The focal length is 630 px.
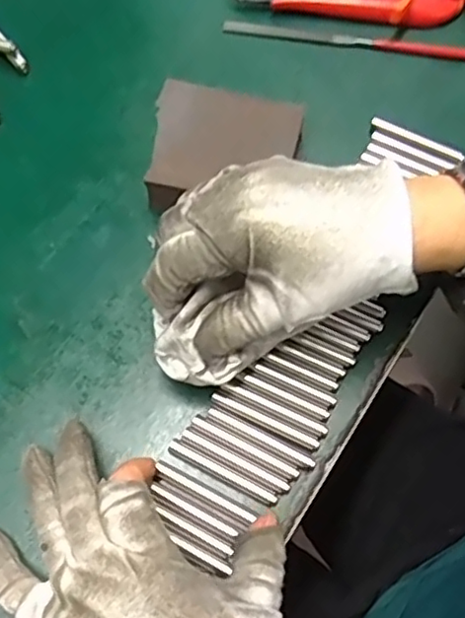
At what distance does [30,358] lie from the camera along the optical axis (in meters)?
0.330

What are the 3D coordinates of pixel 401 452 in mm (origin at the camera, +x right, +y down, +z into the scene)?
(116, 99, 419)

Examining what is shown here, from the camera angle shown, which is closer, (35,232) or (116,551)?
(116,551)

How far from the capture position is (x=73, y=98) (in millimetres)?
395

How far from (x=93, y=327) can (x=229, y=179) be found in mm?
116

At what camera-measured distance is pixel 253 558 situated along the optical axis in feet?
0.872

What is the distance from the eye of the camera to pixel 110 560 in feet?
0.824

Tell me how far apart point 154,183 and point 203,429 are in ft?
0.438

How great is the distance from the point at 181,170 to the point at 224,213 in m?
0.093

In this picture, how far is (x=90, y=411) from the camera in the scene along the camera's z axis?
1.047ft

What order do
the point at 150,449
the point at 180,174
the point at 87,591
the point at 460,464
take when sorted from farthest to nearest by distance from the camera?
the point at 460,464 > the point at 180,174 > the point at 150,449 > the point at 87,591

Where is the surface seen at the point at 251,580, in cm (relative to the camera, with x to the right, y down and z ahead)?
(0.8, 11.5, 25.8)

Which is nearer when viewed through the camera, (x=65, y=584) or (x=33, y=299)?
(x=65, y=584)

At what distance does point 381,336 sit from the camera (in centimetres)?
32.6

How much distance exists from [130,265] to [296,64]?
0.550 feet

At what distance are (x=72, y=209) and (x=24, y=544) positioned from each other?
0.182m

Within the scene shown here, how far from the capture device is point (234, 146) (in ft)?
1.150

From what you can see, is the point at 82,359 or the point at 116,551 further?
the point at 82,359

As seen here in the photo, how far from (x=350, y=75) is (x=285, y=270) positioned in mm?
193

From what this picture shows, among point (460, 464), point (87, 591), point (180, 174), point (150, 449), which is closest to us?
point (87, 591)

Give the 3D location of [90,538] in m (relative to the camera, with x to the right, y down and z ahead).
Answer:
(-0.059, 0.096, 0.259)

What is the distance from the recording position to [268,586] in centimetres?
25.8

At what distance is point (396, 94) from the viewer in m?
0.388
